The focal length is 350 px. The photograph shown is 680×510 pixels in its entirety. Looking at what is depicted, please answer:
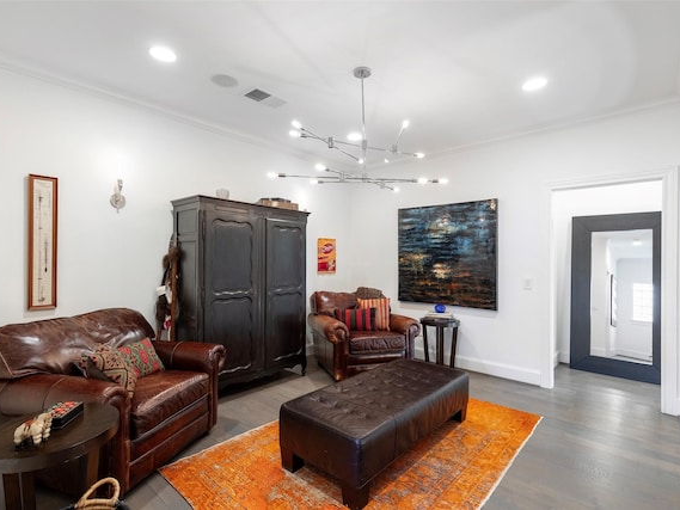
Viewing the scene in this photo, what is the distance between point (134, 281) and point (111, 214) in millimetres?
654

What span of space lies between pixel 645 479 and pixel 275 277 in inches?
133

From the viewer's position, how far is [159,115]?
3.51 m

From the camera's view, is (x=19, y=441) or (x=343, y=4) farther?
(x=343, y=4)

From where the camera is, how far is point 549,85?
306cm

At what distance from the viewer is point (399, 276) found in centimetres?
512

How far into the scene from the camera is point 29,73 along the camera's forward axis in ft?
8.83

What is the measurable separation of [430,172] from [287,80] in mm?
2584

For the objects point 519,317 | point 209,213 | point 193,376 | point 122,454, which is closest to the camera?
point 122,454

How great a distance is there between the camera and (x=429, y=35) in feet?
7.77

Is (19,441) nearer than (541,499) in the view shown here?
Yes

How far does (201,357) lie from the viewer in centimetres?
280

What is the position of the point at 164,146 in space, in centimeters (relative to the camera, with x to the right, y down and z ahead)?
(-180, -111, 355)

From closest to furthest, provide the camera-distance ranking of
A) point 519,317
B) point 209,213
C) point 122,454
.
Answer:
point 122,454 < point 209,213 < point 519,317

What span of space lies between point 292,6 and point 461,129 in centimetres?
259

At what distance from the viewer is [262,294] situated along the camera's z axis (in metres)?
3.83

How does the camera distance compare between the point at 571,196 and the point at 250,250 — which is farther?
the point at 571,196

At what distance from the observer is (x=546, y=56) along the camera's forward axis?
8.65ft

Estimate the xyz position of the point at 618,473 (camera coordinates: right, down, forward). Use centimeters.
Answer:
(184, 145, 241)

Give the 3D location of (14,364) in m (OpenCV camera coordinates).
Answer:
(-2.04, 0.69, 2.14)

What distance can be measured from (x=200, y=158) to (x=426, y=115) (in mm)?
2464

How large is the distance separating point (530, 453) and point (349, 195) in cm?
413

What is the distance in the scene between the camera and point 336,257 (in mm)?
5497
